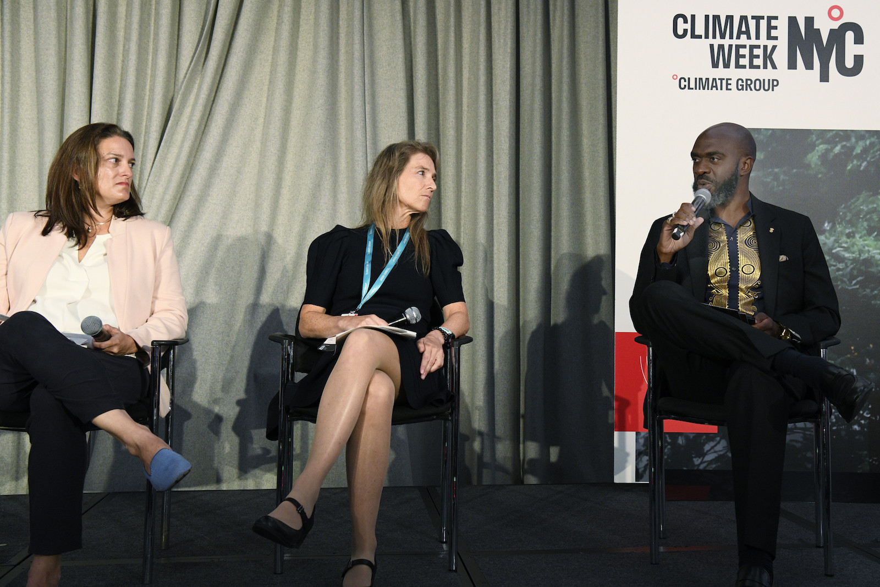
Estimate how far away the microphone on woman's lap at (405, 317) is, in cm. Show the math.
Edge pixels: (389, 325), (416, 307)
True size ≈ 9.5 cm
Apparent size = √((416 − 389)² + (325 − 307)²) = 32 px
Focal length ≈ 730 px
Depth = focal length × true size ÷ apparent size = 730 × 9.5 ÷ 32 = 216.7 cm
